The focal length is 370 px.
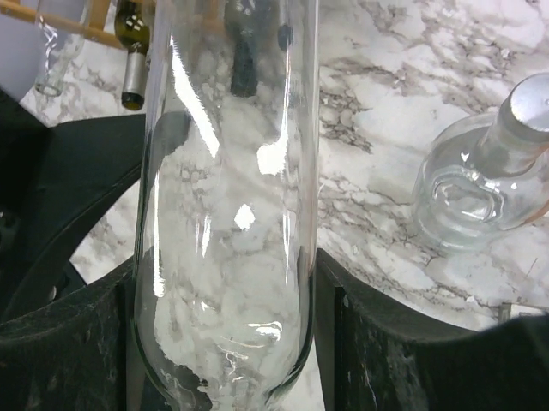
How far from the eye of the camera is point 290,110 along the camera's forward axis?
0.390 ft

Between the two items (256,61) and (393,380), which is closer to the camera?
(393,380)

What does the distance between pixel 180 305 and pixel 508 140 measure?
0.649ft

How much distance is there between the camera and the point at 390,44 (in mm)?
480

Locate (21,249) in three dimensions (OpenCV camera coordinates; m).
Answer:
(-0.111, 0.019, 0.154)

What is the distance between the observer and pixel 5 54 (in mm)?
610

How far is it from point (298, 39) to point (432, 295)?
13.58 inches

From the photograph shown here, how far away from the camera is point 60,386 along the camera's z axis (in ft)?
0.223

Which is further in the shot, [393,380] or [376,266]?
[376,266]

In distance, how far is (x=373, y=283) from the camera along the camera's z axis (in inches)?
16.22

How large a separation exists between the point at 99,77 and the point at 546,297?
0.668 meters

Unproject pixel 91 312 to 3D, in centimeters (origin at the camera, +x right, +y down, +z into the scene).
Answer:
(-4.2, 2.5, 8.2)

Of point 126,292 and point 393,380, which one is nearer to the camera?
point 393,380

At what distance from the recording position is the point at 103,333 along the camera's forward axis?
88 millimetres

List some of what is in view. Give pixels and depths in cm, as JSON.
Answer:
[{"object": "bottle", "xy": [226, 197], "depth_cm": 10.9}, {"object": "silver cap", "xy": [548, 104], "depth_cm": 19.1}]

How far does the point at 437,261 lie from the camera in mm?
402

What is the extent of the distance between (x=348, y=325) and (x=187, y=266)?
4.6cm

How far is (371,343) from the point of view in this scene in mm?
76
